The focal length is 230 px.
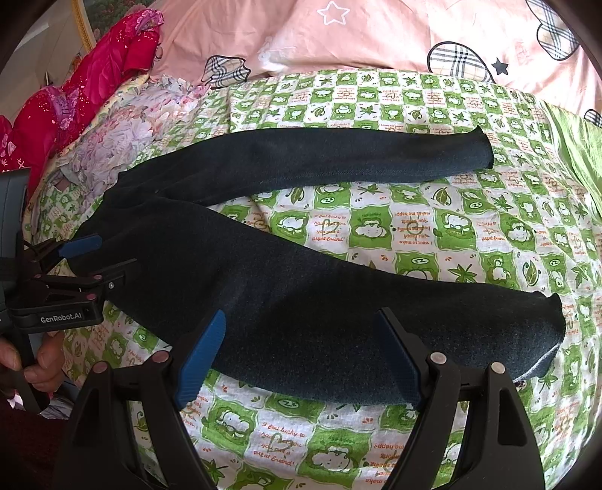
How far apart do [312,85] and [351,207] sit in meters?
0.303

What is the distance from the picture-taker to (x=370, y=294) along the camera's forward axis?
166 mm

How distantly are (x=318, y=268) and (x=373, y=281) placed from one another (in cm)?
4.6

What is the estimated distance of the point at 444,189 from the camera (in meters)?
0.210

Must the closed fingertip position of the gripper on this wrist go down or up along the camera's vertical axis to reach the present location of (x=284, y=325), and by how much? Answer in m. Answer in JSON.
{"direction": "down", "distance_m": 0.020}

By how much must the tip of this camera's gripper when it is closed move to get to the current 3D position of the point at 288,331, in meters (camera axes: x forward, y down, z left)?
(0.033, 0.023, 0.009)

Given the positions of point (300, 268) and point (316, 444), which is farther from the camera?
point (300, 268)

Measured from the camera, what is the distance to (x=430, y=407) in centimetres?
4.7

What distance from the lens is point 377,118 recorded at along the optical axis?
1.008ft

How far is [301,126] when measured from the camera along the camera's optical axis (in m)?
0.335

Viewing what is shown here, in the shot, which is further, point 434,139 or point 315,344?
point 434,139

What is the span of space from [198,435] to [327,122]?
423 mm

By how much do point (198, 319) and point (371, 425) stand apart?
16.1 centimetres

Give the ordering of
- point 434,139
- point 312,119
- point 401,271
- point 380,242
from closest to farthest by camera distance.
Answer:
point 401,271 → point 380,242 → point 434,139 → point 312,119

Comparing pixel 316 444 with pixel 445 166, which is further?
pixel 445 166

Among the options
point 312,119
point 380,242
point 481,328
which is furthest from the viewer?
point 312,119

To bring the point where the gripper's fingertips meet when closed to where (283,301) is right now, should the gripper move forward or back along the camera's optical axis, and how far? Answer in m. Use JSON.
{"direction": "forward", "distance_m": 0.051}

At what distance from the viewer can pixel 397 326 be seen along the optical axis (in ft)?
0.296

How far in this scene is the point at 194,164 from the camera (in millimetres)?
323

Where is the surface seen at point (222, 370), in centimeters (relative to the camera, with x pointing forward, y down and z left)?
(15.2, 9.3, 5.8)

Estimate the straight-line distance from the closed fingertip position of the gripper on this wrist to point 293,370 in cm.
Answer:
4.8

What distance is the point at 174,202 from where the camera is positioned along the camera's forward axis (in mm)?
251

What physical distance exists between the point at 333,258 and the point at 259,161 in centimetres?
17.6

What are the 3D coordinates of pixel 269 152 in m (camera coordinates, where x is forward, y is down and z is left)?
(0.296, -0.132, 0.040)

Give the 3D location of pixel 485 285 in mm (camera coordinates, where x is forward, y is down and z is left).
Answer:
(132, 28, -141)

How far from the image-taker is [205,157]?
0.325 m

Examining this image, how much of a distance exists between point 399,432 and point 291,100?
0.475 meters
